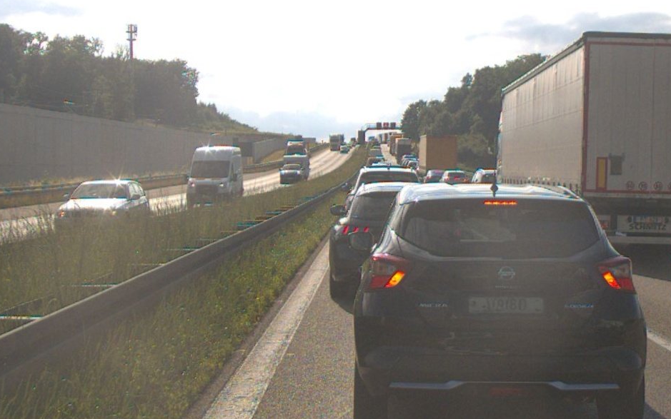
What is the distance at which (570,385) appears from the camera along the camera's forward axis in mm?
6284

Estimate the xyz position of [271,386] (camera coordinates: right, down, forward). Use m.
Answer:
(-0.46, 1.23, 8.48)

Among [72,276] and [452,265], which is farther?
[72,276]

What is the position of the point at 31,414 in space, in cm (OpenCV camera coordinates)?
(-153, 98, 595)

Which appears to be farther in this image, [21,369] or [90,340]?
[90,340]

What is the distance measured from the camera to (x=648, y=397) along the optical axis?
7030 millimetres

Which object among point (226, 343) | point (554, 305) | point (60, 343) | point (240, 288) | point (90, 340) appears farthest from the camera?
point (240, 288)

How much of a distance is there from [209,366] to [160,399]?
4.36ft

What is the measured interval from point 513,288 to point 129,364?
7.40 feet

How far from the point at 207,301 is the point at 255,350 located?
584 millimetres

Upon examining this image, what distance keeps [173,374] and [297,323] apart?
365cm

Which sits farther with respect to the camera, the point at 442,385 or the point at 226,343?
the point at 226,343

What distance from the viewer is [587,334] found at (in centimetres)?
657

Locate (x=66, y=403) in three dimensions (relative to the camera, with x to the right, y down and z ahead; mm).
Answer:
(-1381, 955, 6081)

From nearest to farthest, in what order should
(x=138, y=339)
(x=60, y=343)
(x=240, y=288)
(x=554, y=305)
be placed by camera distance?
(x=554, y=305), (x=60, y=343), (x=138, y=339), (x=240, y=288)

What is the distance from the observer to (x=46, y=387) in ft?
21.2

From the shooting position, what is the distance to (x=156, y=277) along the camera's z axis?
30.9ft

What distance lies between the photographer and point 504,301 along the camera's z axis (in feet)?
21.1

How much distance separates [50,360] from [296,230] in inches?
694

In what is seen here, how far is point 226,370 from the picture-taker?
30.8 ft

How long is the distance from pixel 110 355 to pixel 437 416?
1930mm

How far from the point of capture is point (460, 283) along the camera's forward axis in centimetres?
653

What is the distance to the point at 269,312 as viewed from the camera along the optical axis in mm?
13069
